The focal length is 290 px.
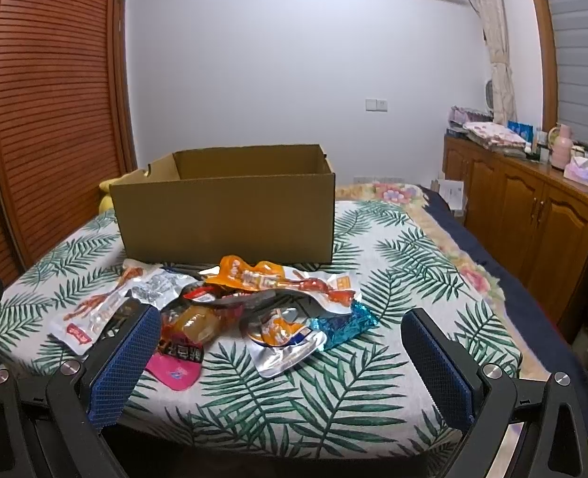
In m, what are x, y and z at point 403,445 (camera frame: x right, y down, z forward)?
(0.087, 0.161, 0.171)

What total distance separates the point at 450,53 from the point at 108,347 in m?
2.55

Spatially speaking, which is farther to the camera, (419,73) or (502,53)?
(419,73)

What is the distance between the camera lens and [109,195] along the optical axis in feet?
3.23

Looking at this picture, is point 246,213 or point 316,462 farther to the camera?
point 246,213

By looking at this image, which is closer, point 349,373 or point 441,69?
point 349,373

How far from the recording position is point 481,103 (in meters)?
1.85

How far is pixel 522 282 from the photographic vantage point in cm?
117.5

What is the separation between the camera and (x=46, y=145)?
68.6 centimetres

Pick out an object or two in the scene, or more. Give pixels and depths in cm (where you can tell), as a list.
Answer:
- blue wrapper (348, 321): 26.3 cm
- pink packet (176, 370): 22.4 cm
- open cardboard box (228, 213): 35.5 cm
- flowered bedspread (393, 194): 137.7 cm
- white chicken-foot packet (96, 312): 26.2 cm
- wooden cabinet (544, 213)

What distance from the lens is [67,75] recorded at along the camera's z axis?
0.71 m

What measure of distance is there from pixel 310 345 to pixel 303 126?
201.9 centimetres

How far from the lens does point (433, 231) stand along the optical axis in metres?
1.05

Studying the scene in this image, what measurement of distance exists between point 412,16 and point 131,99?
235.8 centimetres

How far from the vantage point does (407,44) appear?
1.70 m

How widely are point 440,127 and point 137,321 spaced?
243.6cm

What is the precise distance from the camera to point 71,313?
9.98 inches

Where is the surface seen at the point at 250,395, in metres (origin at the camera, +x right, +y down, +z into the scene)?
(-0.033, 0.126, 0.208)
